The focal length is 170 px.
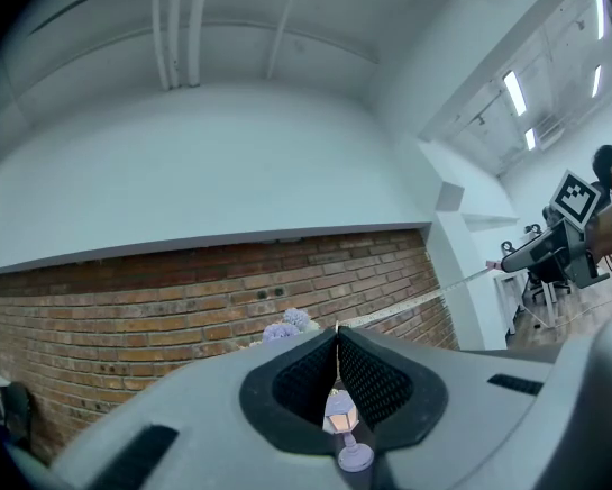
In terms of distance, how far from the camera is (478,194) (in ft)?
5.028

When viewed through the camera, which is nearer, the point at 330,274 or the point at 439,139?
the point at 330,274

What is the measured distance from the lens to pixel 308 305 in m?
0.715

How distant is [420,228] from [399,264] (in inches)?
15.85

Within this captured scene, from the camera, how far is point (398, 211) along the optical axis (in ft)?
2.989

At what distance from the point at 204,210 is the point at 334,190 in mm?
595

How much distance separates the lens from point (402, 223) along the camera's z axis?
2.945 ft

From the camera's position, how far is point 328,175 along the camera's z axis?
86.7cm

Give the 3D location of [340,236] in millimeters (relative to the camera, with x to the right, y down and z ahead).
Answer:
(187, -46, 896)

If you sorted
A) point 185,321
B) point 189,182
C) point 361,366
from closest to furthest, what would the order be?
point 361,366 → point 185,321 → point 189,182

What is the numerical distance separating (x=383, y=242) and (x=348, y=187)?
15.57 inches

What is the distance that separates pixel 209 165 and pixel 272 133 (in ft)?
1.388

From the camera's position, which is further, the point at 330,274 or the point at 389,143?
the point at 389,143

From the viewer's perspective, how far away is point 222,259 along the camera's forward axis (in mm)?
703

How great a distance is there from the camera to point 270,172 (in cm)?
77.3

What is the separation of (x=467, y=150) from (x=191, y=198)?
410.3cm

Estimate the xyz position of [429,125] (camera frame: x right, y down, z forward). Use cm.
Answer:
(95.3, -97.3, 96.6)

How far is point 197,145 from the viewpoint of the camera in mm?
731

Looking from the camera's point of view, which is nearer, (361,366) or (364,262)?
(361,366)

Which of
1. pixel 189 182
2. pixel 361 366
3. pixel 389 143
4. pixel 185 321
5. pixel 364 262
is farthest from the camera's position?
pixel 389 143

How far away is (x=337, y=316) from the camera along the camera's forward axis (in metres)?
0.723

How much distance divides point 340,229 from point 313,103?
46.81 inches

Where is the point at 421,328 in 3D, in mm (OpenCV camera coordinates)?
(657, 495, 787)
